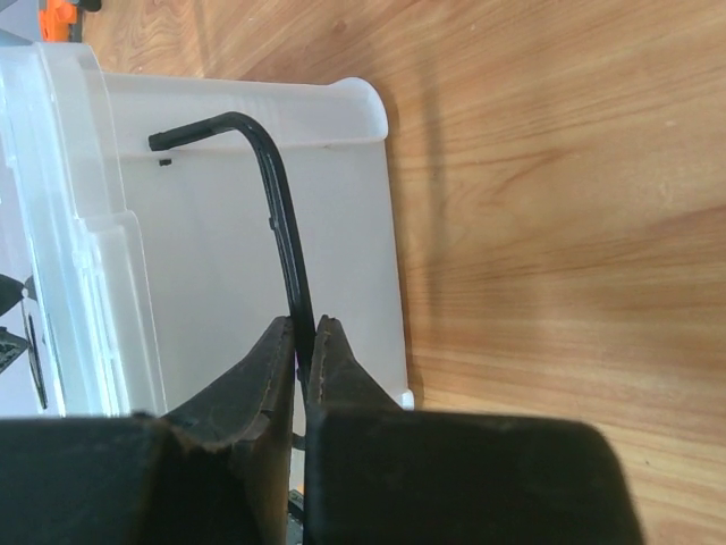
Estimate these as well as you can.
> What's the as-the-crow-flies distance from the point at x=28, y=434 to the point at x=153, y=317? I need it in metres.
approximately 0.110 metres
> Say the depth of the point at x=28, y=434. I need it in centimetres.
approximately 3.1 centimetres
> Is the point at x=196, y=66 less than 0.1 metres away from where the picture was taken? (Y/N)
N
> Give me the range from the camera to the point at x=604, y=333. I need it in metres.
approximately 0.148 metres
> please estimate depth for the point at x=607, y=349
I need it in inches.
approximately 5.8 inches
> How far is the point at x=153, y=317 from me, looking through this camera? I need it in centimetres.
approximately 13.5 centimetres
